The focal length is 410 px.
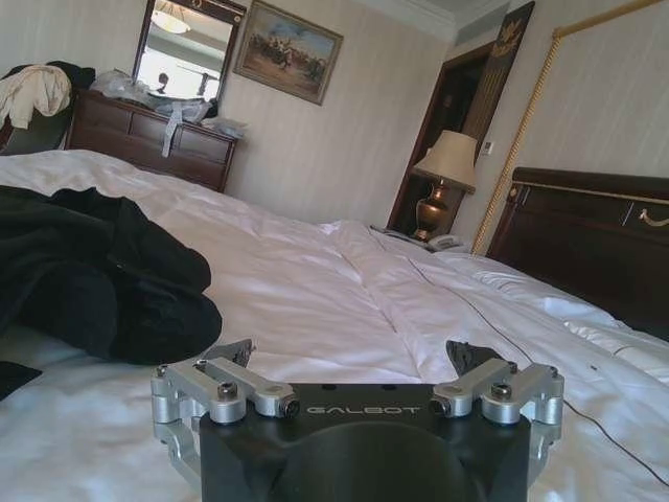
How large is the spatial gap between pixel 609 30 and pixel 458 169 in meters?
0.975

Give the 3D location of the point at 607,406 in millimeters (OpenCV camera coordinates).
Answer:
(393, 215, 571)

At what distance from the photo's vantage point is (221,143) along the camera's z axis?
10.356 feet

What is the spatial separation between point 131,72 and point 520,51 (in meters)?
2.960

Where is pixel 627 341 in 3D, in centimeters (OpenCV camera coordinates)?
(77.4, 22.7, 104.9)

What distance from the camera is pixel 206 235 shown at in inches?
38.89

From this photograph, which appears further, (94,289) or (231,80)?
(231,80)

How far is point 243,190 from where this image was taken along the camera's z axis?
377.1 cm

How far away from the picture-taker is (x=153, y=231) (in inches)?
22.00

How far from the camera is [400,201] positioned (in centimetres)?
396.6

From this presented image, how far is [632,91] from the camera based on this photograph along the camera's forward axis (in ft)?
5.716

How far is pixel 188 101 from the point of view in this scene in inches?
122.27

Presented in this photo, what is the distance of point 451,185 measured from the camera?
265.6 cm

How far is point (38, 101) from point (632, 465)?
10.921 feet

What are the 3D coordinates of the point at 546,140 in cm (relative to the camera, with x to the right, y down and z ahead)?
(117.0, -61.1, 218.8)

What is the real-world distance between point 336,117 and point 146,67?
1636 mm

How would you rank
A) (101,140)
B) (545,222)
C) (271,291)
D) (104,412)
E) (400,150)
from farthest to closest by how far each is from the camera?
(400,150) > (101,140) > (545,222) > (271,291) > (104,412)

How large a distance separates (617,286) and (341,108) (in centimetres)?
282.3

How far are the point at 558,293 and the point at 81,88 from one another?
3262mm

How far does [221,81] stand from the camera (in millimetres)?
3454

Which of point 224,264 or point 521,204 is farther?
point 521,204

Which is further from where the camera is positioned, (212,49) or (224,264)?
(212,49)

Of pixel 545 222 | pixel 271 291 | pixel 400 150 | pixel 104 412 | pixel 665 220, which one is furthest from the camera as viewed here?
pixel 400 150
